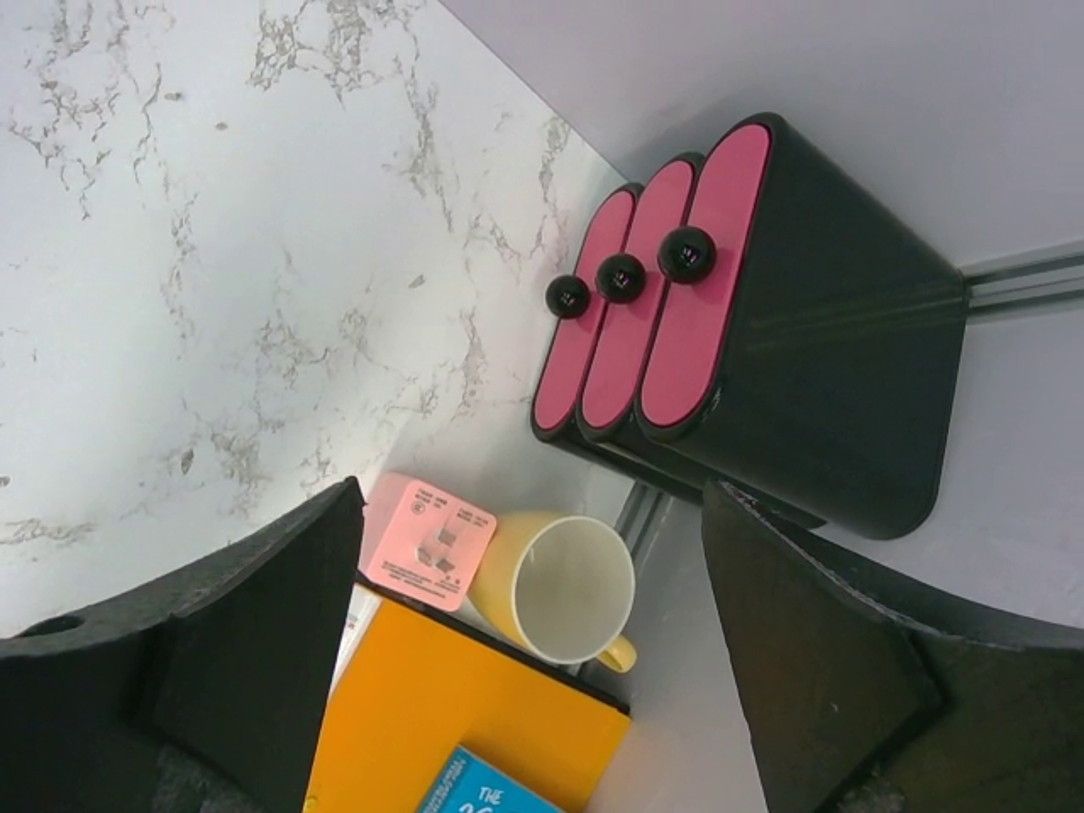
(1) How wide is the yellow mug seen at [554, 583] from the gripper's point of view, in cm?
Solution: 9.2 cm, roughly.
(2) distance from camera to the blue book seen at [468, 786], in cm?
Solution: Somewhere near 40.1 cm.
